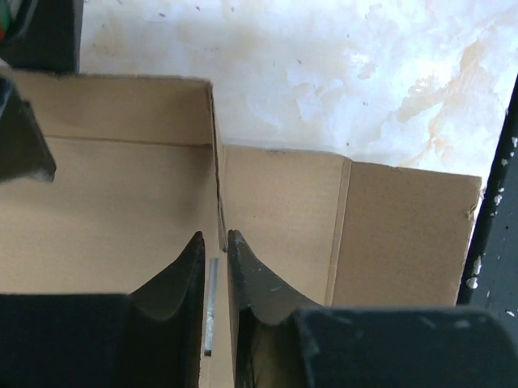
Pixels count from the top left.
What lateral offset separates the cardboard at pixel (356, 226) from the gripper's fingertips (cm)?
right: 7.3
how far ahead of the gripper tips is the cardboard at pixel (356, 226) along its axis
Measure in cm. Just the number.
2.3
